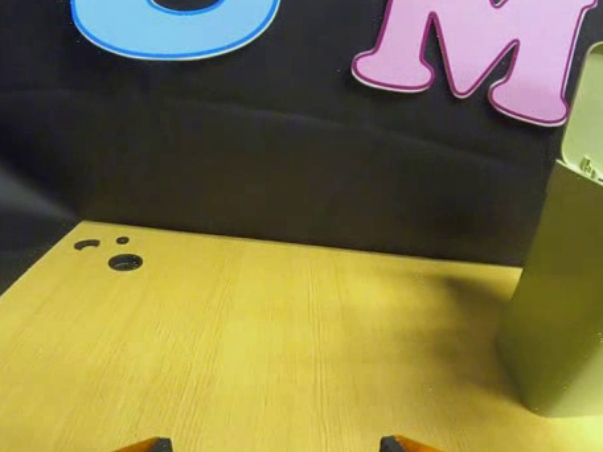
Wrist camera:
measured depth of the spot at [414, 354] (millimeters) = 489
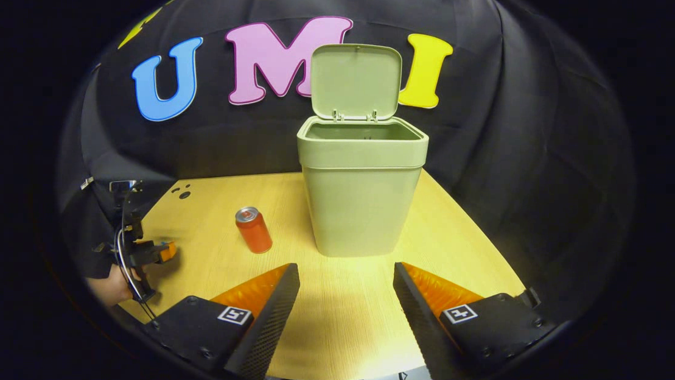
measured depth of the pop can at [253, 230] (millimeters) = 374
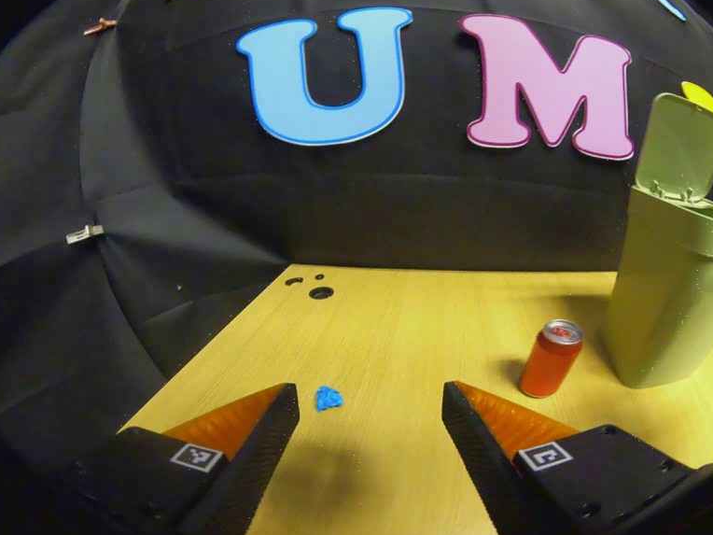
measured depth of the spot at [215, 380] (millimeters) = 386
